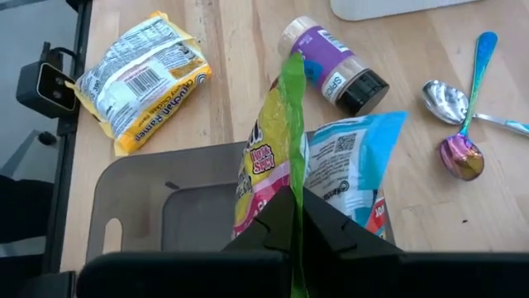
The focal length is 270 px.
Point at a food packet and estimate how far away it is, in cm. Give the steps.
Pixel: (133, 90)
Opposite edges: (98, 120), (192, 36)
Apparent span = sqrt((192 - 98)^2 + (120 - 36)^2) = 126 px
True span ≈ 13.5 cm
Distance = focal length * true span / apparent span = 270 * 13.5 / 126 = 28.9 cm
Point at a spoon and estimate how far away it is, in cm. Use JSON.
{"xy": [461, 156], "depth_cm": 21.7}
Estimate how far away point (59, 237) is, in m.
0.267
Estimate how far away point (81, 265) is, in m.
0.254
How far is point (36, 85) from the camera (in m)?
0.269
